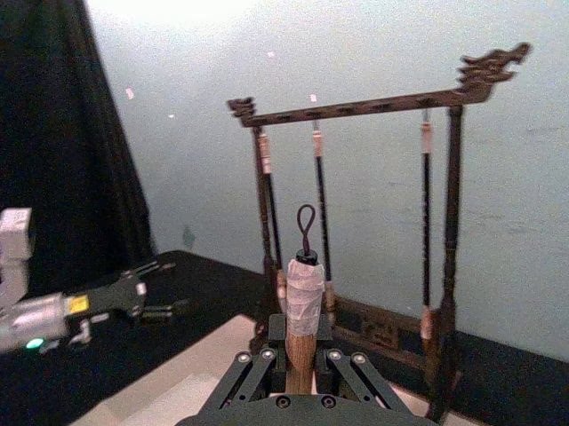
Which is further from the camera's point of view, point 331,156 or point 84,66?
point 84,66

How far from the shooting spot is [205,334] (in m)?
0.596

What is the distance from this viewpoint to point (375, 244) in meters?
0.580

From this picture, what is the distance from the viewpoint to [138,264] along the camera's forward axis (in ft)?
3.291

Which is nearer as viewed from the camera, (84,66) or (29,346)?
(29,346)

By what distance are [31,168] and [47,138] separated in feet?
0.298

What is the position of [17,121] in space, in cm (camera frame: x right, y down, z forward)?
(-68.0, -23.7, 89.0)

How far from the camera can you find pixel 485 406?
1.279 feet

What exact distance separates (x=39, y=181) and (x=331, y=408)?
3.552 ft

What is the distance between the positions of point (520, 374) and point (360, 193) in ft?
1.049

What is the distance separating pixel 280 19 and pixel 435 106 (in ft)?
1.228

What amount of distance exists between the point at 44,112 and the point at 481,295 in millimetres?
1085

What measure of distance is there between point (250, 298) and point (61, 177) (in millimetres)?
673

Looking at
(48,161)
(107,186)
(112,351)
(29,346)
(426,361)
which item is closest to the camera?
(426,361)

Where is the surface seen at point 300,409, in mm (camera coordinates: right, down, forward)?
(5, 54, 95)

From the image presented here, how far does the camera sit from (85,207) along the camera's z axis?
101.5cm

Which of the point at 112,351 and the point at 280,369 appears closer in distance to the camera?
the point at 280,369

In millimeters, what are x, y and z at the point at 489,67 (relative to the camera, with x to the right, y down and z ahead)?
(162, -115, 271)

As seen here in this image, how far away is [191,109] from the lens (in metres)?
0.797

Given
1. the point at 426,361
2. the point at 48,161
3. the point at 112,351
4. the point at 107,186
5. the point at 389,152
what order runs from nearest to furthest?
the point at 426,361 < the point at 389,152 < the point at 112,351 < the point at 48,161 < the point at 107,186

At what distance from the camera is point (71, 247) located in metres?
1.003

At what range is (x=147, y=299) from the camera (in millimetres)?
749

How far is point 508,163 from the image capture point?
0.420 metres
